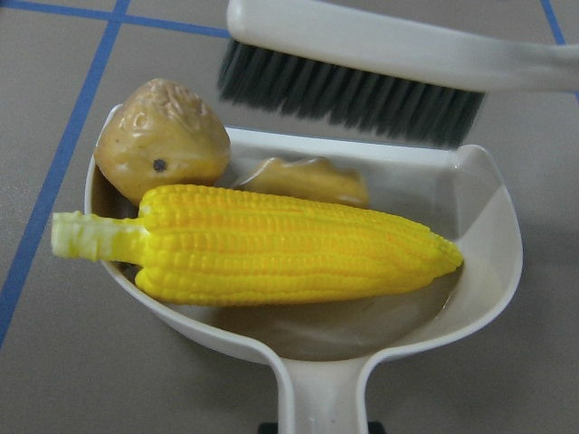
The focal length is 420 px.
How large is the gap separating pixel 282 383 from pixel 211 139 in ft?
0.362

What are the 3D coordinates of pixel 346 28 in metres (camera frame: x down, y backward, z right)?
(-0.070, -0.154, 0.021)

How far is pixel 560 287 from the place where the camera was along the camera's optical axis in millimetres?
273

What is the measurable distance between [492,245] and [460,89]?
9.2 cm

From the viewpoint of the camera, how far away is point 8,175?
254 millimetres

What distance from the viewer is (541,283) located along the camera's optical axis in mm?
273

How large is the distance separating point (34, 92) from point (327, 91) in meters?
0.218

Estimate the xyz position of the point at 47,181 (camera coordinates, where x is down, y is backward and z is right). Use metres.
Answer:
(-0.023, -0.256, -0.148)

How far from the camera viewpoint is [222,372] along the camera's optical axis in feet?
0.722

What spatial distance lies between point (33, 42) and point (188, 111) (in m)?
0.204

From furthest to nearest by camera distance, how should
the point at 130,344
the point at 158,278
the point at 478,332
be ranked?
the point at 478,332, the point at 130,344, the point at 158,278

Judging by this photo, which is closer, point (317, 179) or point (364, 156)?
point (317, 179)

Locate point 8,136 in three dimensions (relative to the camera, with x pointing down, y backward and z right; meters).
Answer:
(-0.053, -0.266, -0.179)

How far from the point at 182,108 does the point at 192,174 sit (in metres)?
0.028

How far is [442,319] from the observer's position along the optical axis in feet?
0.749

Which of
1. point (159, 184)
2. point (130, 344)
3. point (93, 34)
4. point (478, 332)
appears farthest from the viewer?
point (93, 34)

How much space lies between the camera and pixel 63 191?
255 mm

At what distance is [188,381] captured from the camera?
216 millimetres

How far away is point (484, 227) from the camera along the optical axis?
0.791 ft

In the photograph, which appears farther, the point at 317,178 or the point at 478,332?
the point at 478,332

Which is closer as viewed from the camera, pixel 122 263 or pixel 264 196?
pixel 122 263

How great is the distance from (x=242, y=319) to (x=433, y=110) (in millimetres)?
141

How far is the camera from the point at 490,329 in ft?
0.829
